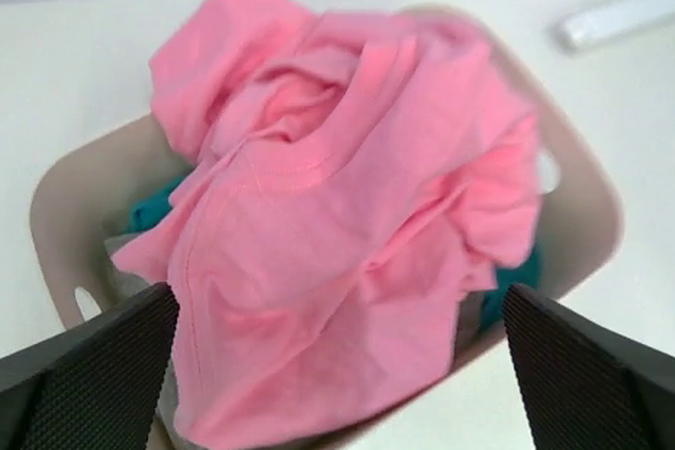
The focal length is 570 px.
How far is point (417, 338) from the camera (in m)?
0.265
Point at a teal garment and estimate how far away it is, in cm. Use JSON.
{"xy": [150, 211], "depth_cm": 33.5}
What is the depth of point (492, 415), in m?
0.385
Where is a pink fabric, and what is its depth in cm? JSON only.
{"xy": [360, 192], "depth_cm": 24.2}
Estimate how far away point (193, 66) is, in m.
0.313
